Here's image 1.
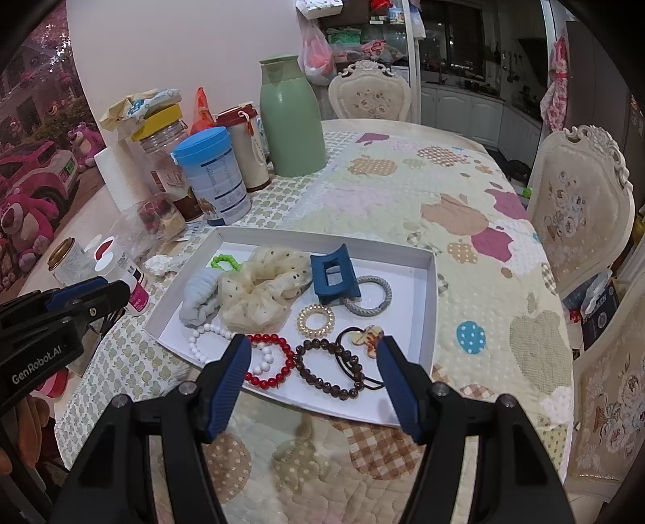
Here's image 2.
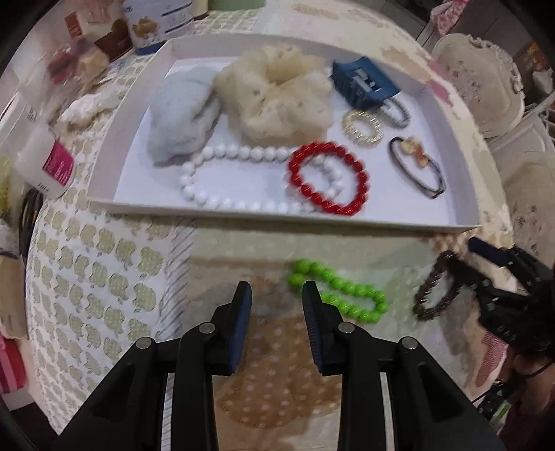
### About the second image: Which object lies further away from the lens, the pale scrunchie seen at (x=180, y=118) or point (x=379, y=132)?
point (x=379, y=132)

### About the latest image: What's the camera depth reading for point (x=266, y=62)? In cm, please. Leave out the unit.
14.0

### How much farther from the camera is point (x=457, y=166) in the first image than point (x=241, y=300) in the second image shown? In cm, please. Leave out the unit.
38.0

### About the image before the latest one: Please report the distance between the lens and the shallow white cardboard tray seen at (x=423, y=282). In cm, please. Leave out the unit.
28.8

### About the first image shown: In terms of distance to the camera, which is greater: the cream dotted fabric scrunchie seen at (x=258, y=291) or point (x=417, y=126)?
point (x=417, y=126)

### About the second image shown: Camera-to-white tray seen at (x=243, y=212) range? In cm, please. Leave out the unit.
11.2

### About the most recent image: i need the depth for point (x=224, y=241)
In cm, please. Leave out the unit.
13.7

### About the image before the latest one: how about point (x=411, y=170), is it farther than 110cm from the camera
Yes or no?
No

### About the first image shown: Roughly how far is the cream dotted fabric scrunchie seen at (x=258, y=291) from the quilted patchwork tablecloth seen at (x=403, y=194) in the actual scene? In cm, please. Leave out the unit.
32.2

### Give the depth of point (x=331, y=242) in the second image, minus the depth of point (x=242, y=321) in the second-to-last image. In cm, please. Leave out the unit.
-12.0

